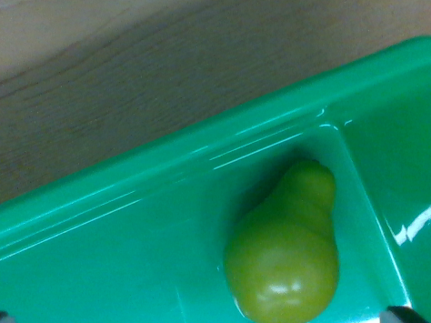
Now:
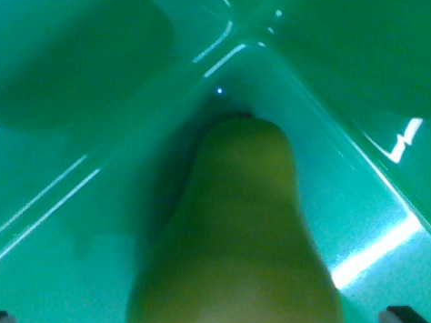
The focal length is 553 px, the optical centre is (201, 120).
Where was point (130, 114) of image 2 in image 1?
[253, 139]
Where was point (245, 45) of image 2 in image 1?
[327, 125]
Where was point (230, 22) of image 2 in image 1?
[323, 110]
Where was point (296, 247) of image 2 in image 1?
[325, 233]
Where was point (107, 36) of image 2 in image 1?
[257, 95]
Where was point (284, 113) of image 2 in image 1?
[334, 168]
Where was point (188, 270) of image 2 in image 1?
[272, 223]
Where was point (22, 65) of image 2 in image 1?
[208, 94]
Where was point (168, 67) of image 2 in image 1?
[282, 122]
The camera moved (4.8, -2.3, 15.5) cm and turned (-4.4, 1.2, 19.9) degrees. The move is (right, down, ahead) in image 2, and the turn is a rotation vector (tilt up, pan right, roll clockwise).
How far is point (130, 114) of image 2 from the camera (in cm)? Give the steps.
Match in image 1: (253, 139)
Lens distortion: small
Corrected for the turn = (253, 139) rotated by (4.4, -1.2, -19.9) degrees = (238, 81)
Parallax in x = 238 − 130 = 108 px
Pixels from centre = 238 − 201 = 37 px
Depth = (focal length × move right − pixels from centre × move ahead) ÷ parallax = (553 × 4.8 − 37 × 15.5) ÷ 108 = (2654.4 − 573.5) ÷ 108 = 2080.9 ÷ 108 = 19.3 cm
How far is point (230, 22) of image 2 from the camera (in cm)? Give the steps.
Match in image 1: (323, 110)
Lens distortion: small
Corrected for the turn = (323, 110) rotated by (4.4, -1.2, -19.9) degrees = (294, 29)
Parallax in x = 294 − 230 = 64 px
Pixels from centre = 294 − 201 = 93 px
Depth = (focal length × move right − pixels from centre × move ahead) ÷ parallax = (553 × 4.8 − 93 × 15.5) ÷ 64 = (2654.4 − 1441.5) ÷ 64 = 1212.9 ÷ 64 = 19.0 cm
